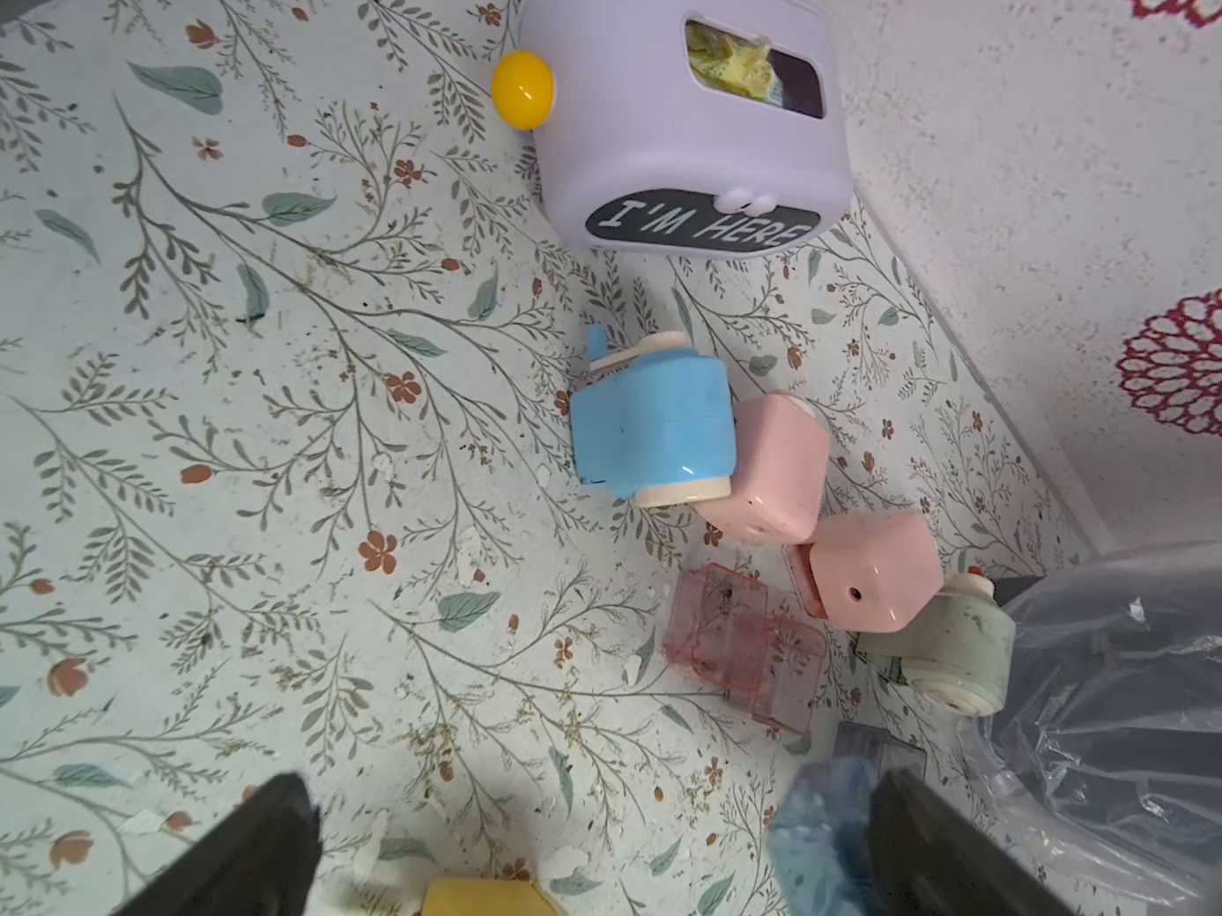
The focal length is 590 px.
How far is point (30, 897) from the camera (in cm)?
20.5
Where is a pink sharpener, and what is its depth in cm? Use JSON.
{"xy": [869, 566], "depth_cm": 34.2}
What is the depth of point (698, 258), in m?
0.380
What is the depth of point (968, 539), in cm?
50.3
